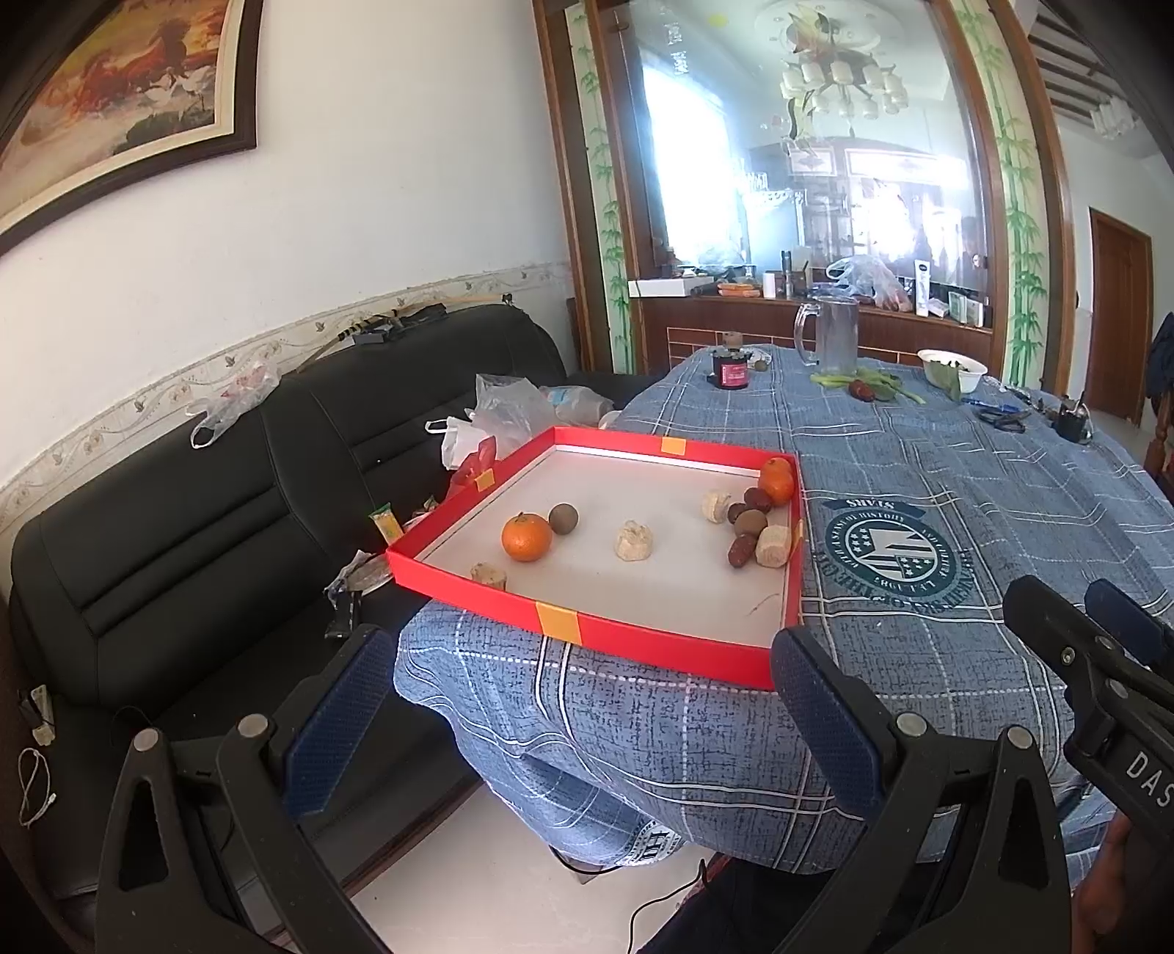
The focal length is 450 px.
**Question:** If the plastic bag at x=866, y=276 were pushed a little toward the right edge of the frame, would it get farther from the centre?
**Answer:** Yes.

**Question:** After a quarter turn to the right, which edge would the plastic bag at x=866, y=276 be closer to, the bottom or top?
**Answer:** Bottom.

